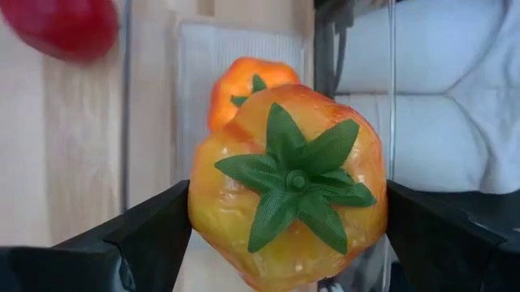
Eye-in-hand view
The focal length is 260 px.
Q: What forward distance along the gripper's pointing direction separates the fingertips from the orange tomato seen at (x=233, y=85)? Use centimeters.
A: 8.4
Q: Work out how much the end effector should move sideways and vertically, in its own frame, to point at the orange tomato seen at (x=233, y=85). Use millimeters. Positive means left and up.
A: [30, 35]
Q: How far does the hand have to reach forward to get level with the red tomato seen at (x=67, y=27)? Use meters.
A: 0.088
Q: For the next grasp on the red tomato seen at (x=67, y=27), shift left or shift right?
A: left
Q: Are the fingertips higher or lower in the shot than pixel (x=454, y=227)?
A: higher
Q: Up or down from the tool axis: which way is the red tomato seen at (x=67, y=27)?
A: up
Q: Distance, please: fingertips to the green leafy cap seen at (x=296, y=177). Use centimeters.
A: 2.7
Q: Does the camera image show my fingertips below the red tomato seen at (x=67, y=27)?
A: yes
